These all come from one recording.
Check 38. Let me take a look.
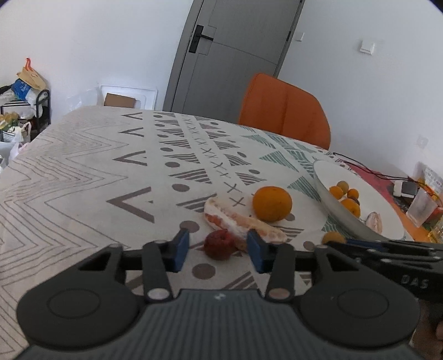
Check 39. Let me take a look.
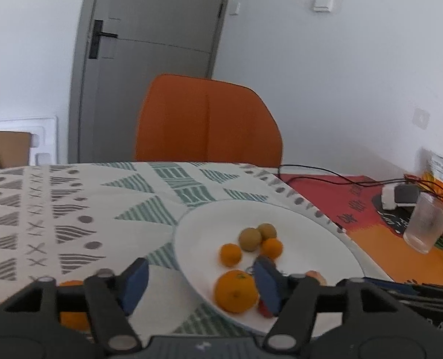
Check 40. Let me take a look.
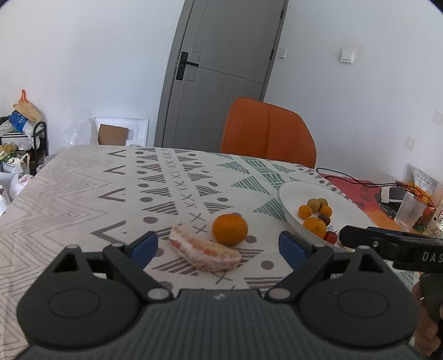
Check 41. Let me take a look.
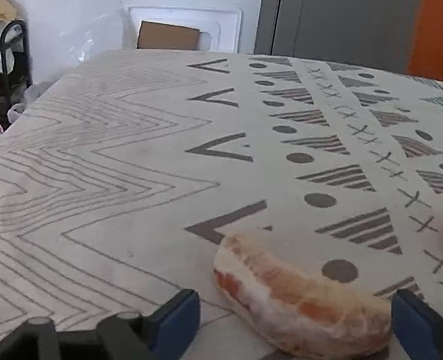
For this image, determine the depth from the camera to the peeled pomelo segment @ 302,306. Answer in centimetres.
14.2

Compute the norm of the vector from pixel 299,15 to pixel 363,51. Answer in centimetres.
31.6

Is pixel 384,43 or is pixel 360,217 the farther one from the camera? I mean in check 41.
pixel 384,43

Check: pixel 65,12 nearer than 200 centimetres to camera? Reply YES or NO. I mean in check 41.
YES.

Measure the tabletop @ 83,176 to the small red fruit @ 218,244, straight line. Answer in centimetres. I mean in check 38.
15.4

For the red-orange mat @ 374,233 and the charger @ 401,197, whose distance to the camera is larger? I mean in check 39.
charger

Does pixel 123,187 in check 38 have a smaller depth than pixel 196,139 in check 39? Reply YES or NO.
YES.

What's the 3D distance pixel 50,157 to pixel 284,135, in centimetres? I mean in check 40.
157.2

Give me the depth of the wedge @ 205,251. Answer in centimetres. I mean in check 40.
20.4

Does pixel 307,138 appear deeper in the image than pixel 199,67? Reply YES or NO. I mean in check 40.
NO.

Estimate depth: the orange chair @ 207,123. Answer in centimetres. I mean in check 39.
80.1

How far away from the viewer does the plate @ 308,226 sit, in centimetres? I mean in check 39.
32.8

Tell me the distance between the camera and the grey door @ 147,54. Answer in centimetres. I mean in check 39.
143.8

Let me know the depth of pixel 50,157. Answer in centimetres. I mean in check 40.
114.4

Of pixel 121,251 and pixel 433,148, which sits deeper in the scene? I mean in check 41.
pixel 433,148

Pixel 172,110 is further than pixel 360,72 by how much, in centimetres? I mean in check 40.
72.5

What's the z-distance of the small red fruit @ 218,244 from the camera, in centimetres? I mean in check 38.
15.2

